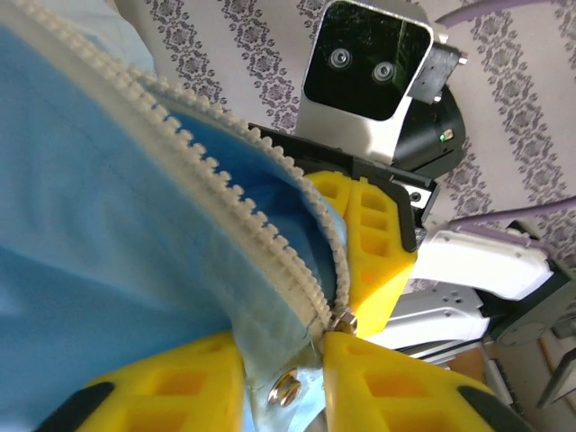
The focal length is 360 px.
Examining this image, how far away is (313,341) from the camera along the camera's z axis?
0.08 m

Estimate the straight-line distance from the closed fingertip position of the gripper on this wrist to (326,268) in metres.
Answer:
0.02

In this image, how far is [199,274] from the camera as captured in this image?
8.1cm

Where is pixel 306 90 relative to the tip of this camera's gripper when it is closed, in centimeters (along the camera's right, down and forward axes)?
(1.0, -8.9, 5.8)

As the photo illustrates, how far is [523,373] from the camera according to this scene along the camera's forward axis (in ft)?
2.03

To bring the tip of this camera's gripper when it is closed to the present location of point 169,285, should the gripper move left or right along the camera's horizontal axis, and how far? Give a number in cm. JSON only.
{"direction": "left", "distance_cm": 2.8}

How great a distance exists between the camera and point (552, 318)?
0.38m

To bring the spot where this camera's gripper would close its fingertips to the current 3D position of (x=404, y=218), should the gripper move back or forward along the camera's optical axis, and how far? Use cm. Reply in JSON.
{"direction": "forward", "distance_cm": 4.1}

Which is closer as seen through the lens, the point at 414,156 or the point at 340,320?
the point at 340,320

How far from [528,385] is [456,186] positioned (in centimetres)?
37.7

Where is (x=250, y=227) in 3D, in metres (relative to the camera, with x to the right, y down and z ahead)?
(-0.006, 0.002, 0.073)

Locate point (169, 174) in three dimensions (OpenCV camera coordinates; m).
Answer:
(-0.023, -0.009, 0.073)

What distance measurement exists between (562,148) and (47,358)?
0.83m

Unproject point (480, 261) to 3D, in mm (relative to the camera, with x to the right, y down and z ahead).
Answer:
(188, 40, 334)

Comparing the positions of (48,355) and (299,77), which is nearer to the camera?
(48,355)

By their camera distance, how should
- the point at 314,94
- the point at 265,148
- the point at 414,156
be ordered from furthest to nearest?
the point at 414,156 → the point at 314,94 → the point at 265,148

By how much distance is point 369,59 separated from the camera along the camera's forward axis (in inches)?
5.51

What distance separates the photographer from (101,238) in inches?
3.32

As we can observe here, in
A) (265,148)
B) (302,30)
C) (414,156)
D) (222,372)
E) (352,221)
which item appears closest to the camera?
(222,372)

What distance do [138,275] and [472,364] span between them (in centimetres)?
76.4

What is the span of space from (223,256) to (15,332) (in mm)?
59

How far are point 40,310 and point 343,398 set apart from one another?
0.07 meters

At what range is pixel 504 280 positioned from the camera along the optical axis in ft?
1.16

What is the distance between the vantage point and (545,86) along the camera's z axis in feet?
2.09

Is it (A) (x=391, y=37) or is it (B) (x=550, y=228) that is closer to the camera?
(A) (x=391, y=37)

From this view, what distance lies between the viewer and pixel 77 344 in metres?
0.09

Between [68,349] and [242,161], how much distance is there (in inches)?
2.57
